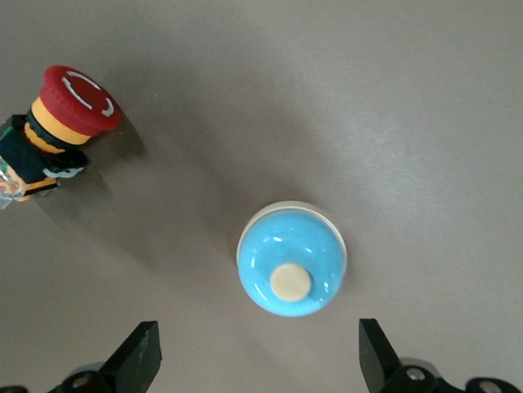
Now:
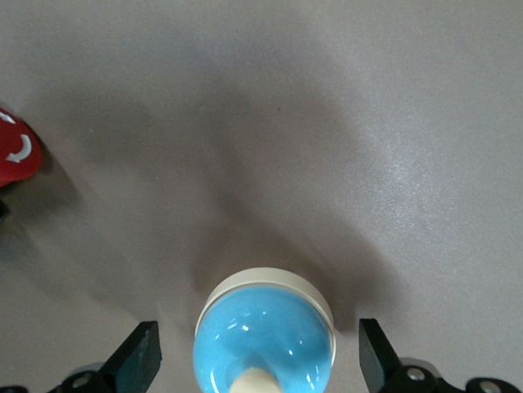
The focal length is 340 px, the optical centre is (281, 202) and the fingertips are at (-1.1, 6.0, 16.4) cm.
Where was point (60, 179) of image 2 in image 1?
[131, 134]
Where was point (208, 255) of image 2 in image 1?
[244, 194]
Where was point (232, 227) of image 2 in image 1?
[262, 171]
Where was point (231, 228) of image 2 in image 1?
[261, 171]
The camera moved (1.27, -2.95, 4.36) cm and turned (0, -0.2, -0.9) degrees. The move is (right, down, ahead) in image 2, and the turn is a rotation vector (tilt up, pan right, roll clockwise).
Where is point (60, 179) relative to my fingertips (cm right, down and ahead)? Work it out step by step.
Match in image 1: (131, 134)
Lens distortion: small
Without the rotation = (131, 134) rotated by (0, 0.2, 0.9) degrees = (133, 132)
Shift in x = 133 - 60 = 73 px
Pixels from centre = 133 - 281 = -148 px
Depth = (focal length · move right - pixels from centre · move ahead) / shift = (340 · 1.27 - (-148) · 4.36) / 73 = (431.8 - (-645.28)) / 73 = 1077.08 / 73 = 14.8 cm
Right of the camera = (x - centre x) · depth / focal length = (60 - 281) · 14.8 / 340 = -9.6 cm
Down from the camera = (y - centre y) · depth / focal length = (179 - 202) · 14.8 / 340 = -1.0 cm
From the fingertips = (right, down, depth) - fingertips = (-9.6, -1.0, 14.8) - (-1.1, 6.0, 16.4) = (-8.5, -7.0, -1.6) cm
Is that point where the fingertips would close? no
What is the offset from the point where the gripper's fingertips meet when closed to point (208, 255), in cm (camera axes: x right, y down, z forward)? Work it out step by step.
Match in image 1: (244, 194)
Lens distortion: small
Without the rotation = (244, 194) rotated by (0, 0.2, 0.9) degrees = (245, 193)
Shift in y = 193 - 255 = -62 px
Pixels from centre = 193 - 202 = -9 px
Depth = (focal length · move down - pixels from centre · move ahead) / shift = (340 · (-2.95) - (-9) · 4.36) / (-62) = (-1003 - (-39.24)) / (-62) = -963.76 / (-62) = 15.5 cm
Right of the camera = (x - centre x) · depth / focal length = (208 - 281) · 15.5 / 340 = -3.3 cm
Down from the camera = (y - centre y) · depth / focal length = (255 - 202) · 15.5 / 340 = 2.4 cm
From the fingertips = (right, down, depth) - fingertips = (-3.3, 2.4, 15.5) - (-1.1, 6.0, 16.4) = (-2.2, -3.6, -0.9) cm
Is that point where the fingertips would close? no
